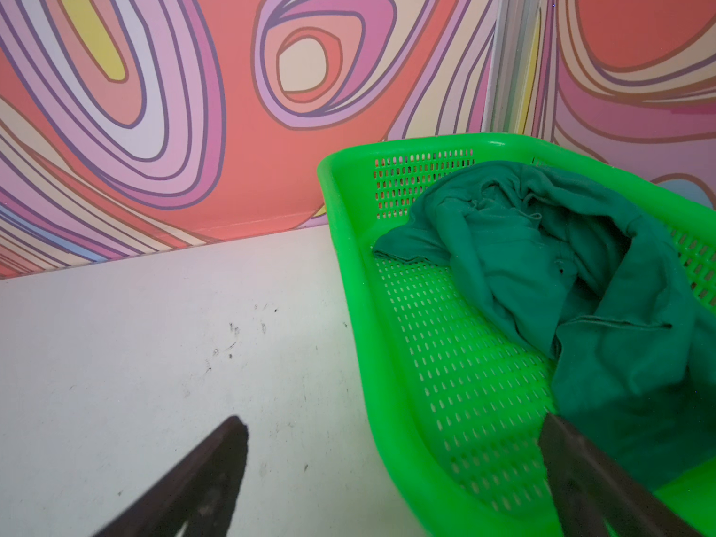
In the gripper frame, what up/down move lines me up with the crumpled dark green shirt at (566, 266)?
Move 3.3 cm down.
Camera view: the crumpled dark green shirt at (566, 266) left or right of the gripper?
Right, that's it.
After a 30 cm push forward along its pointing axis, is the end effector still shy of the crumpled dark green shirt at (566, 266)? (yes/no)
no
